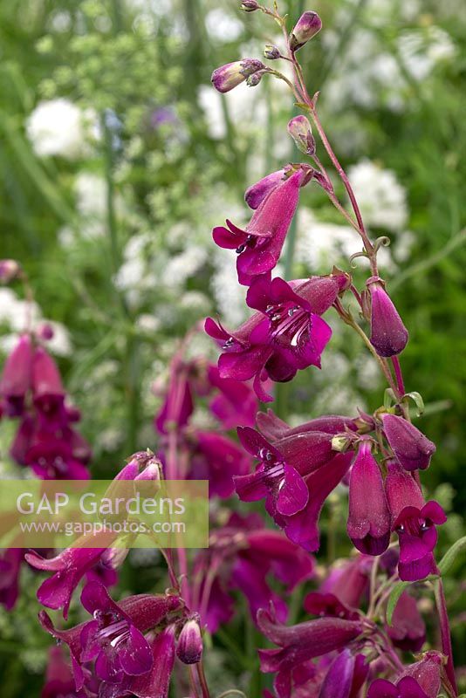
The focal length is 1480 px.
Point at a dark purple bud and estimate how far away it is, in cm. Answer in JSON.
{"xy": [367, 505], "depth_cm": 39.7}
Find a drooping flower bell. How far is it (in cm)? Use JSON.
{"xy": [114, 634], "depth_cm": 41.2}
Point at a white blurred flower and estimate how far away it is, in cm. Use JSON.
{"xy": [59, 128], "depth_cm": 87.5}
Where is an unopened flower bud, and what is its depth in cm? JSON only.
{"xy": [385, 322], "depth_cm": 39.0}
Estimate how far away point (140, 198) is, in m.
0.928
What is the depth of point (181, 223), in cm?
82.7
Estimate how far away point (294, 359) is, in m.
0.405
